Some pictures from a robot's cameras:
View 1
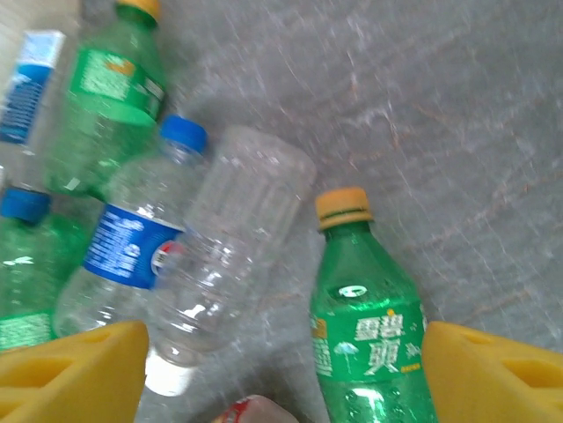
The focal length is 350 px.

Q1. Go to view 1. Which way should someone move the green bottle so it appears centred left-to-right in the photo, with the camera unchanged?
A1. Left

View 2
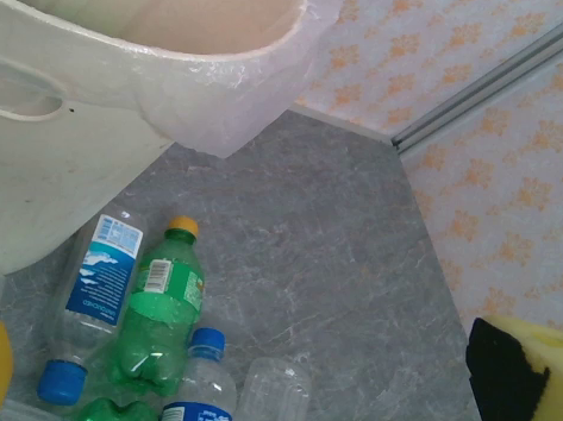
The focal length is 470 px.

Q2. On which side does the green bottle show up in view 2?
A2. Left

